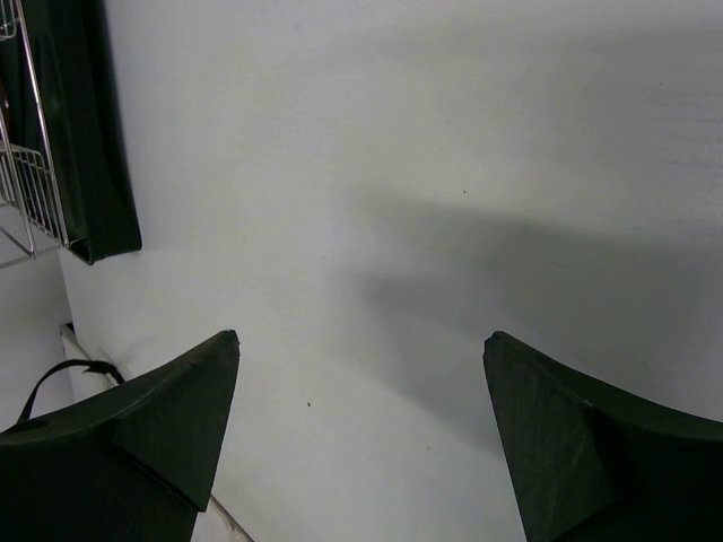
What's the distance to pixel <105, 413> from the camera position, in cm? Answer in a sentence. Pixel <105, 413> has a depth from the camera of 8.1 centimetres.
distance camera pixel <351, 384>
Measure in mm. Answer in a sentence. Measured from the camera, pixel <351, 384> is 235 millimetres away.
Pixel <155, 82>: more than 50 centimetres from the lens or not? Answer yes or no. no
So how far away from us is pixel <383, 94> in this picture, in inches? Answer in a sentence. Seen from the camera, pixel <383, 94> lies at a depth of 7.1 inches.
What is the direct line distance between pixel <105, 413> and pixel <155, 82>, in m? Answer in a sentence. In the real scene, pixel <105, 413> and pixel <155, 82> are separated by 0.307 metres, point to point.
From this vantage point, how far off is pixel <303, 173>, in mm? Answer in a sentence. Relative to the camera, pixel <303, 173> sits at a depth of 225 millimetres.
